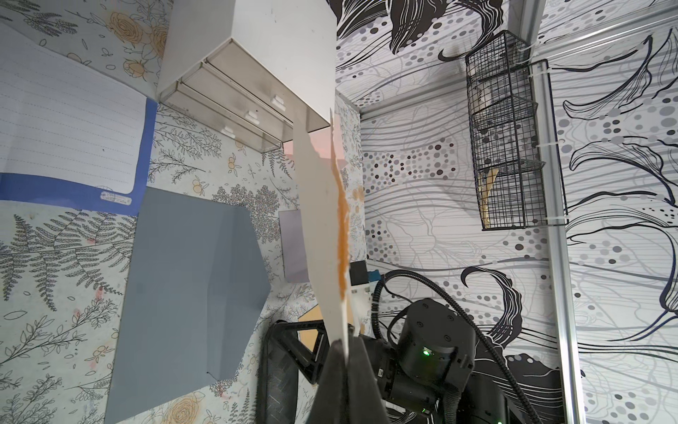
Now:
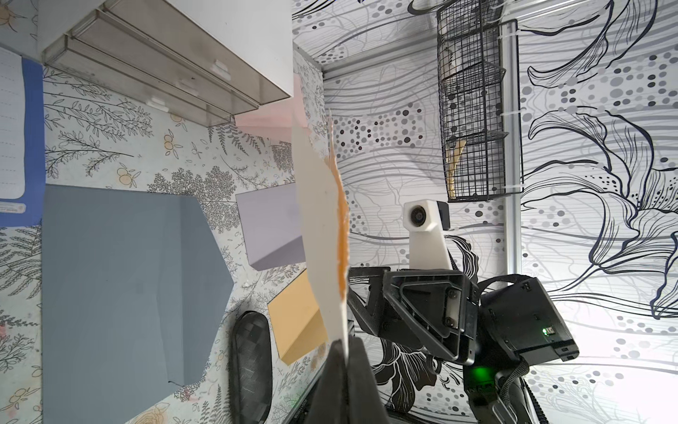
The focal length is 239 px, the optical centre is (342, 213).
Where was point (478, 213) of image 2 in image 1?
[518, 246]
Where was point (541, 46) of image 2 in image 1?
[575, 81]
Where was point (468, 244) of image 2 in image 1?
[508, 280]
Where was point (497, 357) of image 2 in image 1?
moved
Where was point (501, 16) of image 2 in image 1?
[530, 57]
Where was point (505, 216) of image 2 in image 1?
[549, 250]
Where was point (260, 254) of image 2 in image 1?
[295, 268]
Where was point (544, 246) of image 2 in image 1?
[600, 285]
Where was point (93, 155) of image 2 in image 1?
[179, 168]
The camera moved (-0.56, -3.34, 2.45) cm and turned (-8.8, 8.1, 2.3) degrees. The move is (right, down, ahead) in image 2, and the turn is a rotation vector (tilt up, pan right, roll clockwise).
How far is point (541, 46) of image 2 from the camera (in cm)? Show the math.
Match in image 1: (575, 81)
Lens distortion: small, but non-square pixels can throw off triangulation
Depth by eye ≈ 52.1 cm
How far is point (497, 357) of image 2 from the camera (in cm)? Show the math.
Match in image 1: it moved, so can't triangulate
Depth by eye ≈ 25.2 cm
